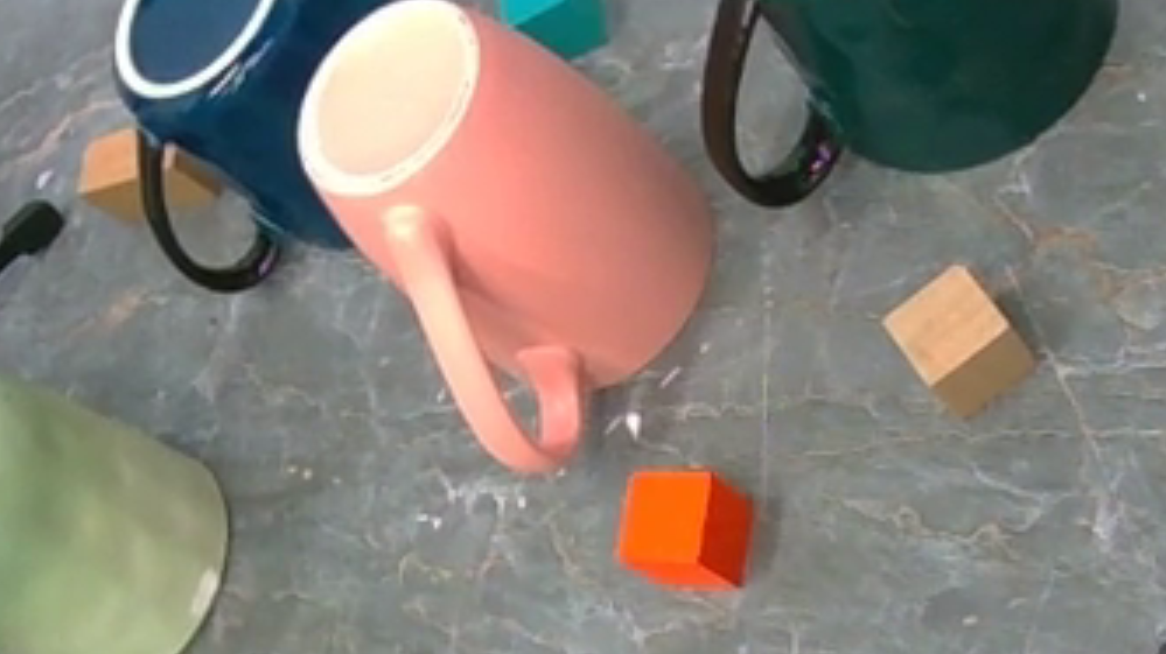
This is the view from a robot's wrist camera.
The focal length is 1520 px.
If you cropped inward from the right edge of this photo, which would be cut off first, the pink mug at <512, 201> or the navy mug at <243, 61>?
the pink mug
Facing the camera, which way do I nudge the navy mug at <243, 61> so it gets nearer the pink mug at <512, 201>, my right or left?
left
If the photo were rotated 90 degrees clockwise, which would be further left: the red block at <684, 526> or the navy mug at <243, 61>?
the red block
